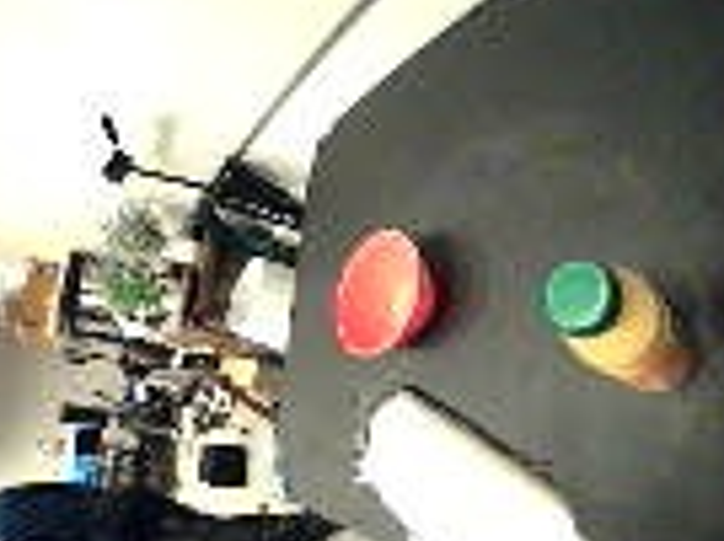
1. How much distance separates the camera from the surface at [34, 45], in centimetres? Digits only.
78.6
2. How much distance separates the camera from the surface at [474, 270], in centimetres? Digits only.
55.4
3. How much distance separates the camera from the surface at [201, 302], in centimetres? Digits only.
160.3
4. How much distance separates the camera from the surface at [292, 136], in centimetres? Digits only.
119.2
